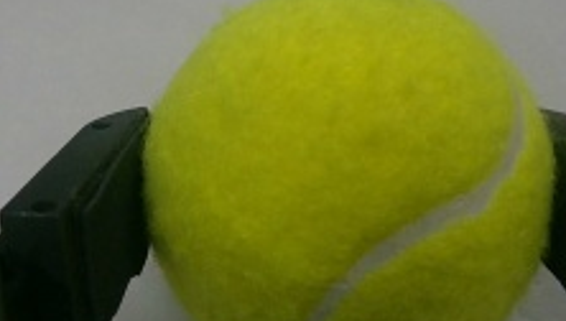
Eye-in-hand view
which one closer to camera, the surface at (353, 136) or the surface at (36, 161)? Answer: the surface at (353, 136)
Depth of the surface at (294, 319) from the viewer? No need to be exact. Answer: 3 inches
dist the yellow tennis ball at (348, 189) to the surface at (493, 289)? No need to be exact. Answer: 1 inch
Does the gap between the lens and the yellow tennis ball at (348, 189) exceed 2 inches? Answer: yep
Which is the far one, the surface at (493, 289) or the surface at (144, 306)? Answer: the surface at (144, 306)
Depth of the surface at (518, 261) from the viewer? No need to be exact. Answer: 3 inches
